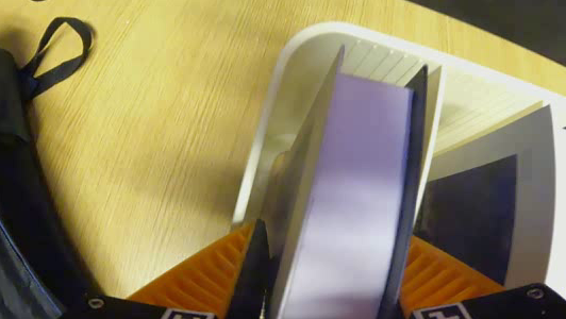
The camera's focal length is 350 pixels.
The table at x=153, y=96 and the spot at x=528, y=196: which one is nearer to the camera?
The spot at x=528, y=196 is closest.

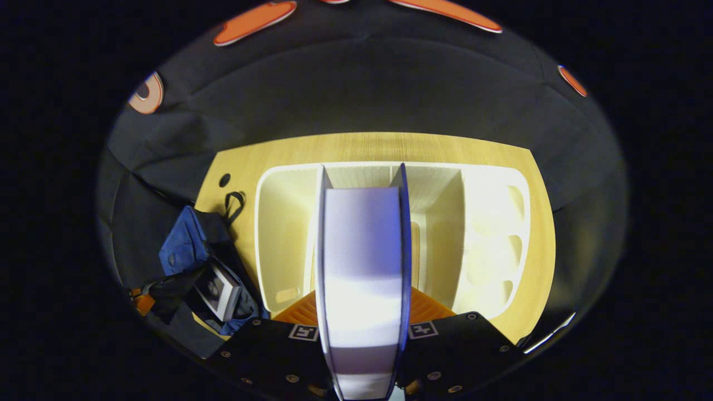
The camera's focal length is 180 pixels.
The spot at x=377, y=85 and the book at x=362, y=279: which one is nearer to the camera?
The book at x=362, y=279 is closest.

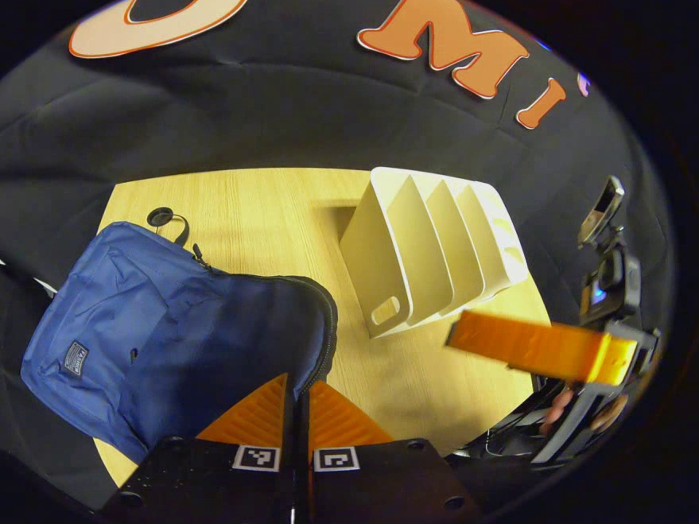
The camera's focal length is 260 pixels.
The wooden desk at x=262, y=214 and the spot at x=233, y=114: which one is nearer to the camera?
The spot at x=233, y=114 is closest.

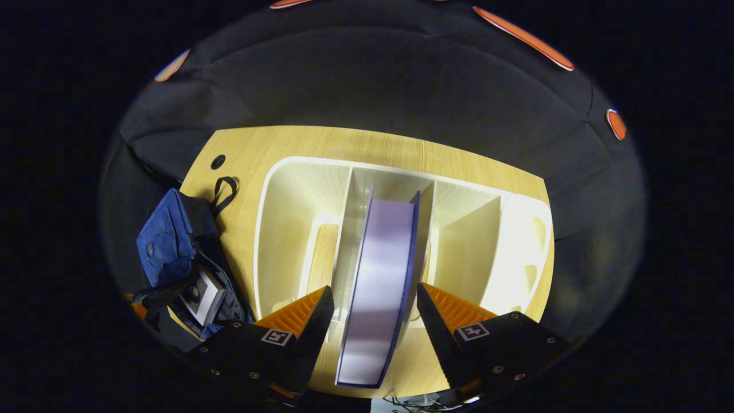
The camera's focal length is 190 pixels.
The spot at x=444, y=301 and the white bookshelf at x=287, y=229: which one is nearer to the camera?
The spot at x=444, y=301 is closest.

